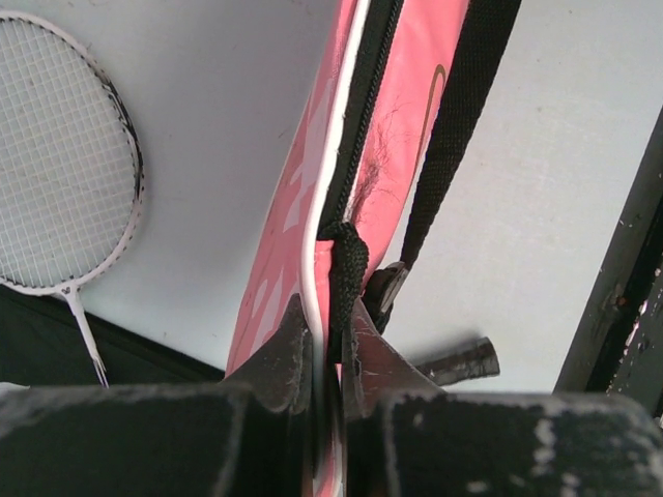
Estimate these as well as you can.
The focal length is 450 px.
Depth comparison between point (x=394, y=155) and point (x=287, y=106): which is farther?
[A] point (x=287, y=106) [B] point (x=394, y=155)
[A] point (x=287, y=106)
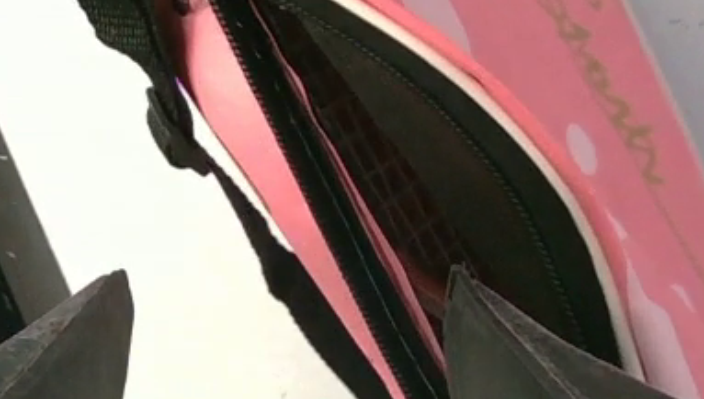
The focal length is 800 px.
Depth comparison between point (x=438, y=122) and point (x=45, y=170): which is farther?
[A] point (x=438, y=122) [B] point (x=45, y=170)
[B] point (x=45, y=170)
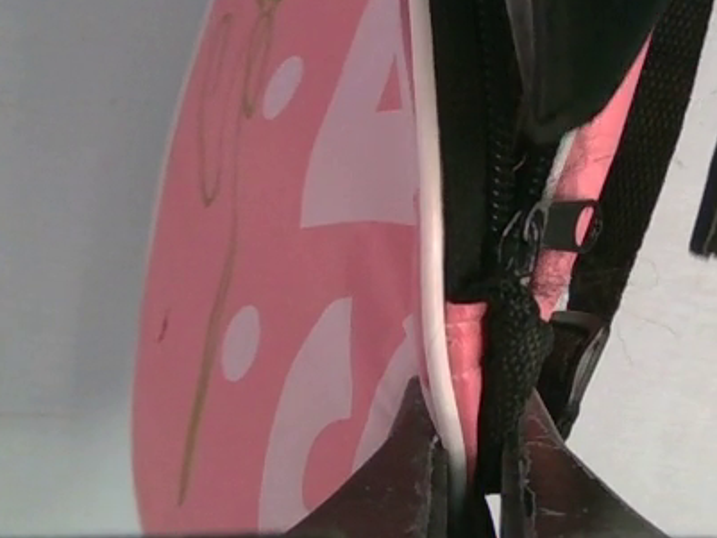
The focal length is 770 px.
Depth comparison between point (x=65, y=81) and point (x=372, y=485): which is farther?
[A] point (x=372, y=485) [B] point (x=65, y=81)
[B] point (x=65, y=81)
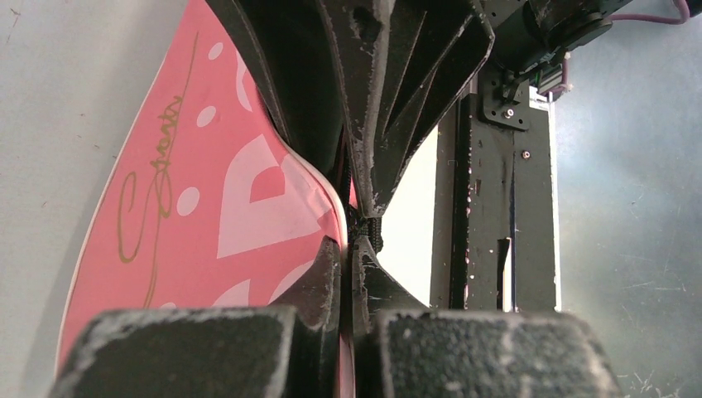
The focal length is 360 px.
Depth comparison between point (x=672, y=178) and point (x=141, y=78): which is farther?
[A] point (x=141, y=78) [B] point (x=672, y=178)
[B] point (x=672, y=178)
